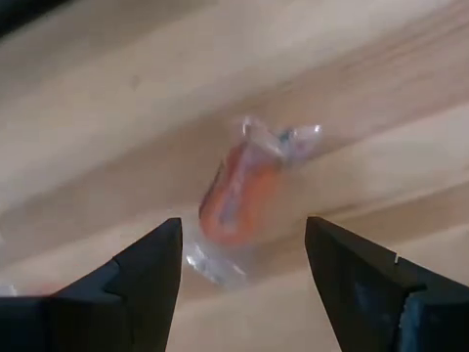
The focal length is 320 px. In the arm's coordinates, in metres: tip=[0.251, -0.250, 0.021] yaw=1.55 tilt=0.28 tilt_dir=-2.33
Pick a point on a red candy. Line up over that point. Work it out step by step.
Red candy: at (236, 198)
Where the gripper would land: (258, 208)
Gap right in the picture ≈ -0.010 m
Gap up in the picture ≈ 0.004 m
Picture right, in the arm's axes = (cos(yaw), sin(yaw)) = (cos(1.55), sin(1.55)) = (0.021, 1.000)
Picture up, in the arm's axes = (-sin(yaw), cos(yaw)) = (-1.000, 0.021)
Move = gap right · picture right + gap up · picture up = -0.010 · (0.021, 1.000) + 0.004 · (-1.000, 0.021) = (-0.004, -0.010) m
Goal = tip + move = (0.251, -0.250) + (-0.004, -0.010) = (0.247, -0.260) m
Length of the move = √((-0.004)² + (-0.010)²) = 0.011 m
Already lined up (within 0.02 m)? 0.011 < 0.02, so yes
